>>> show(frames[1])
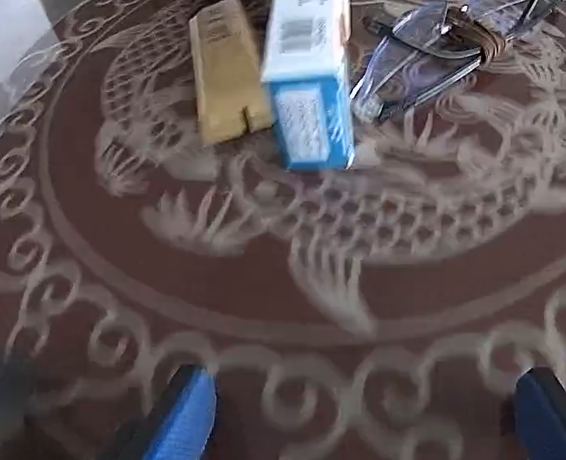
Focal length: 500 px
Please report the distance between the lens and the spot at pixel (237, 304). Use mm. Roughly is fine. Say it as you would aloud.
One hundred forty-seven millimetres.
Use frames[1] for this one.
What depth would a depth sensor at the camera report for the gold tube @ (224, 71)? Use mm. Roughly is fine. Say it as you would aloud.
One hundred ninety-seven millimetres.
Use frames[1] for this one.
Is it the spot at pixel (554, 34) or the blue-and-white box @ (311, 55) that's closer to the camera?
The blue-and-white box @ (311, 55).
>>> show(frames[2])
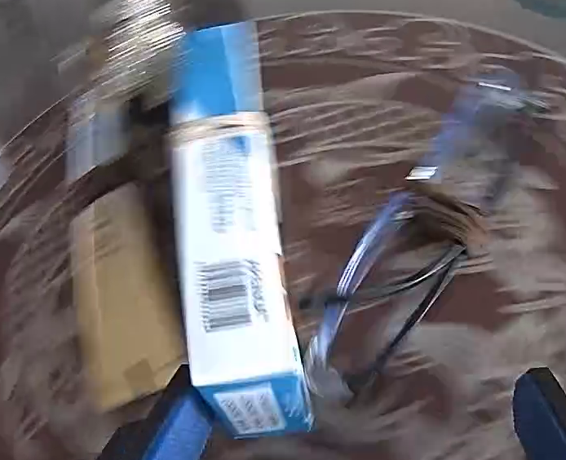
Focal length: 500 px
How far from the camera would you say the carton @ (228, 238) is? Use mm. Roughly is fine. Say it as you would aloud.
One hundred twenty-four millimetres.
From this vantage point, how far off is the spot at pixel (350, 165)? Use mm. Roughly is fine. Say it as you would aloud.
One hundred seventy-one millimetres.
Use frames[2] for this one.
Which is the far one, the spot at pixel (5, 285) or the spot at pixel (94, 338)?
The spot at pixel (5, 285).
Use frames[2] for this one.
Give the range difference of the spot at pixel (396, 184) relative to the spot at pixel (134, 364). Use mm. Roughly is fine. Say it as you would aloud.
Twenty-nine millimetres.
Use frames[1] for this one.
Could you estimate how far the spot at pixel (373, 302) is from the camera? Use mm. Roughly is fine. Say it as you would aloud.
One hundred forty millimetres.
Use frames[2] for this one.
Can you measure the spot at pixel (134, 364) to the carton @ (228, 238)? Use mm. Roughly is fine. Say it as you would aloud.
Forty-five millimetres.
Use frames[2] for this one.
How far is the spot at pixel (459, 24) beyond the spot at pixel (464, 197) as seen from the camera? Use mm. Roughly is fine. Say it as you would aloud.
Sixty-four millimetres.
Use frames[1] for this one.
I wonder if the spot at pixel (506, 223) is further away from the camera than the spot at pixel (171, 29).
No.
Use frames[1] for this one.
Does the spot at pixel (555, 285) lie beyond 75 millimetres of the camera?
Yes.
